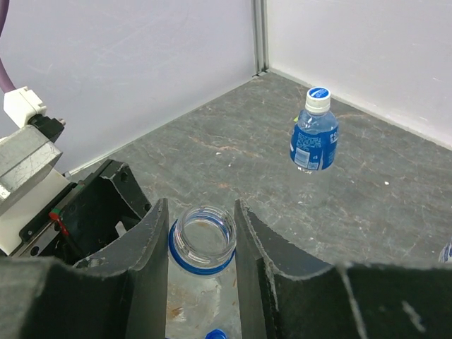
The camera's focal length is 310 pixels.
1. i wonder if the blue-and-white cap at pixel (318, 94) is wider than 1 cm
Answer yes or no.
yes
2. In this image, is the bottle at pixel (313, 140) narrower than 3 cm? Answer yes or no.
no
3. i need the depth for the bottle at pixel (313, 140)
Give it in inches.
It's about 16.3 in away.
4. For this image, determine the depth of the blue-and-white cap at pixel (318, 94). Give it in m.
0.389 m, roughly.
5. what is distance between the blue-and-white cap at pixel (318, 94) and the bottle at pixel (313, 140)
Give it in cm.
Roughly 6.2 cm in a straight line.
